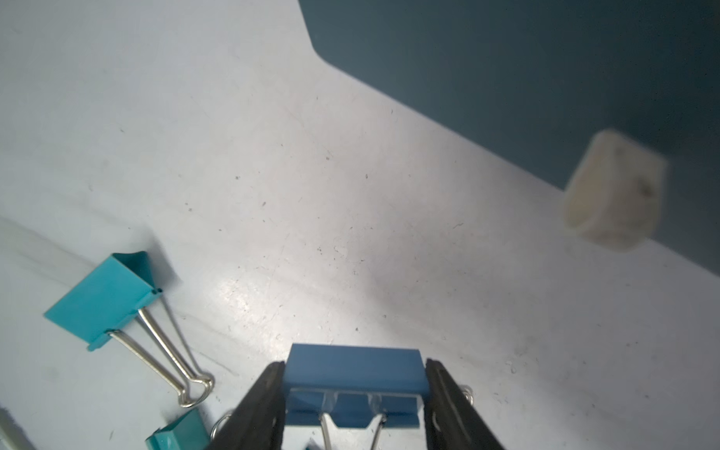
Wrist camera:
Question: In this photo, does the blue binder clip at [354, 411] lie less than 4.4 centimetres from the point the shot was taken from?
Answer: nope

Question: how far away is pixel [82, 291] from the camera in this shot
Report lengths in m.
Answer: Estimated at 0.143 metres.

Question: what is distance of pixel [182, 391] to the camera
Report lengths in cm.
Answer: I'd estimate 16.0 centimetres.

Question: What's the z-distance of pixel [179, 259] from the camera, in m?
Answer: Around 0.164 metres.

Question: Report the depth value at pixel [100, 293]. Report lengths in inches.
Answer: It's about 5.7 inches away.

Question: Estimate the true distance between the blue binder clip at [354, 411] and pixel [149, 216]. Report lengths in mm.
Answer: Around 166 millimetres, point to point.

